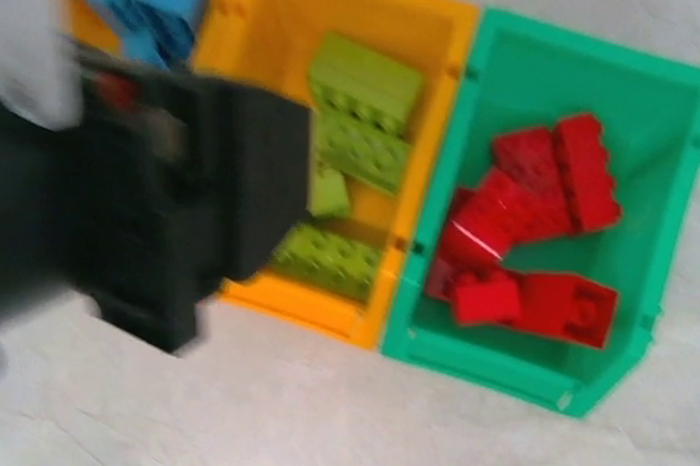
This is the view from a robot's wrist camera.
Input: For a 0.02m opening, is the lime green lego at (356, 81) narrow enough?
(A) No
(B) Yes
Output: (A) No
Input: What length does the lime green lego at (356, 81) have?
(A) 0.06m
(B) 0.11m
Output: (A) 0.06m
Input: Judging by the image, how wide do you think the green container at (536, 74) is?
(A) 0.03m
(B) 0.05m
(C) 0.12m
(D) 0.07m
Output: (C) 0.12m
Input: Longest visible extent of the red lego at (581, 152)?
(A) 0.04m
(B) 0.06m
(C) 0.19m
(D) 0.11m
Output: (B) 0.06m
